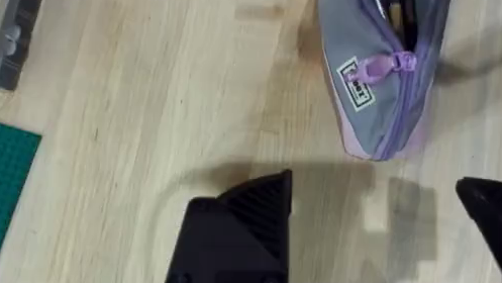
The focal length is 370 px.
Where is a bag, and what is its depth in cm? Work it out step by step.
Pixel: (380, 74)
Edges: (327, 68), (434, 68)
Size in pixels = 434 − 327 = 107 px
Real size ≈ 8.7 cm
Depth = focal length × real size / size in pixels = 370 × 8.7 / 107 = 30.1 cm
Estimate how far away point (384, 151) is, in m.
0.304
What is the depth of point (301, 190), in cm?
34.1
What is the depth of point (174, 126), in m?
0.346
